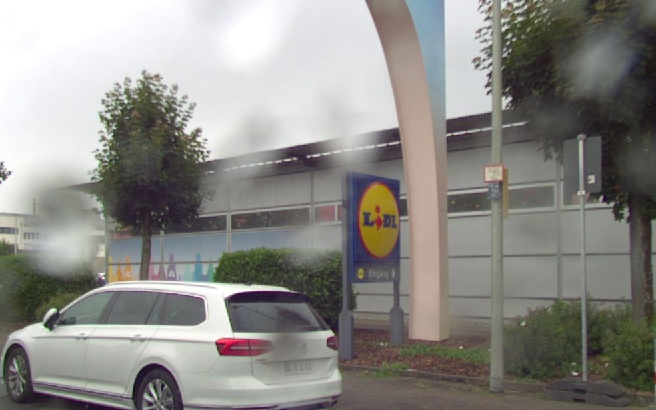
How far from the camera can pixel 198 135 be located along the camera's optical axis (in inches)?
658

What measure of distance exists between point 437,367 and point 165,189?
9147 mm

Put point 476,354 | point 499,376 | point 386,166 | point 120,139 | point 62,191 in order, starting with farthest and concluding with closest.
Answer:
point 62,191
point 386,166
point 120,139
point 476,354
point 499,376

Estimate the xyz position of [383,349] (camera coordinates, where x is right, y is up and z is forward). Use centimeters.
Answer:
(94, -239, 1123)

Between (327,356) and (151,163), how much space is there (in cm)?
1063

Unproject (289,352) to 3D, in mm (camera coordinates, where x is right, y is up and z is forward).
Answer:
(-340, -1266, 5788)

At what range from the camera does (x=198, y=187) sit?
17.0 m

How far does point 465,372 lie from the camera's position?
30.2ft

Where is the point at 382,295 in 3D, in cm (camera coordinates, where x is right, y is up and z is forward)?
(150, -246, 1865)

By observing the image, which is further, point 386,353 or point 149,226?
point 149,226

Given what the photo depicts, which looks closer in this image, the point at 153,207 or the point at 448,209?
the point at 448,209

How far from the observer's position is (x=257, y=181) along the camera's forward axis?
2217 cm

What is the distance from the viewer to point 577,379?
27.9 ft

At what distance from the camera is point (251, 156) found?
2040 centimetres

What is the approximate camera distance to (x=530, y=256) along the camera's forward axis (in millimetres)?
16182

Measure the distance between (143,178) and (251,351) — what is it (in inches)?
416

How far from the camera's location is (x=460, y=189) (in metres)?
17.4

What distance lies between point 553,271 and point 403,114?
580cm

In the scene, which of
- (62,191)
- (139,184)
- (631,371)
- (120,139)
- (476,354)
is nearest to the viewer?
(631,371)

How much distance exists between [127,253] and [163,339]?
21.5 meters

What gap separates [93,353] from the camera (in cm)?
663

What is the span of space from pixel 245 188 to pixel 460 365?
13.9 metres

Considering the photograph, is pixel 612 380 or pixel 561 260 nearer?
pixel 612 380
